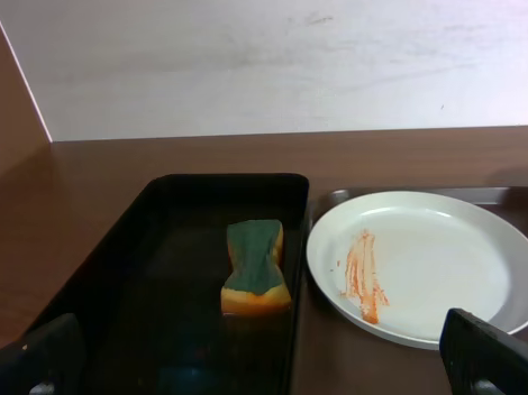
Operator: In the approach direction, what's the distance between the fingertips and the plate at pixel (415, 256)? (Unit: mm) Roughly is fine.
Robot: The plate at pixel (415, 256): 206 mm.
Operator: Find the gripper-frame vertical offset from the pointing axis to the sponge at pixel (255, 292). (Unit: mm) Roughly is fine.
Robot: It's 114 mm down.
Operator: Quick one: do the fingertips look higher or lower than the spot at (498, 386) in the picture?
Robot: The fingertips are higher in the picture.
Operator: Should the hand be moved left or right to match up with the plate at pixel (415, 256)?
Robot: My answer: right.
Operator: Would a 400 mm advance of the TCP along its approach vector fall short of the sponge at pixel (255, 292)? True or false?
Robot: false
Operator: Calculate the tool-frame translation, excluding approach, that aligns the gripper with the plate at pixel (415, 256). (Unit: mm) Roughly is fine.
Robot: Move the gripper 137 mm right and 118 mm down.
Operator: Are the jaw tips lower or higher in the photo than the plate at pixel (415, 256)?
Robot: The jaw tips are lower in the photo.
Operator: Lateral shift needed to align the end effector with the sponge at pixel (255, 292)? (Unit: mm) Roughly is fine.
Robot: Probably 7 mm left.
